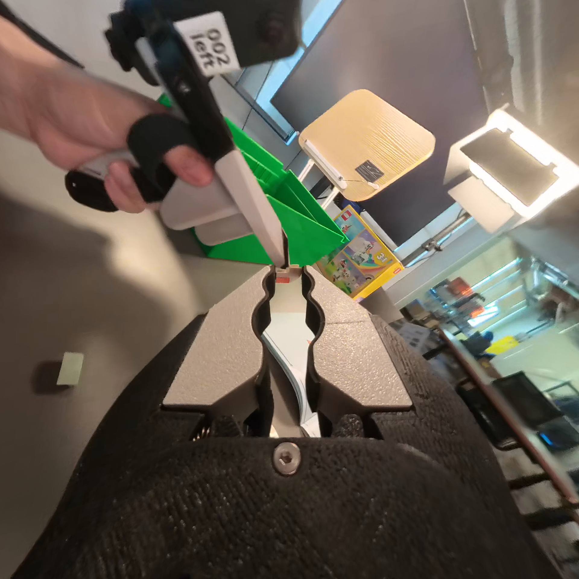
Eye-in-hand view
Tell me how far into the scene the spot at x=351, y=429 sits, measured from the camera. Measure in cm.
5.8
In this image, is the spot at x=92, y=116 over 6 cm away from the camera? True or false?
True.
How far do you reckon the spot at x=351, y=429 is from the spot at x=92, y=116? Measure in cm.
19.3
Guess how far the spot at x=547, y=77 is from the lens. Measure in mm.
2368
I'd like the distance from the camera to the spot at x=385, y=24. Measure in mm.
1204
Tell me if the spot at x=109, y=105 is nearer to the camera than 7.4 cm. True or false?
False.
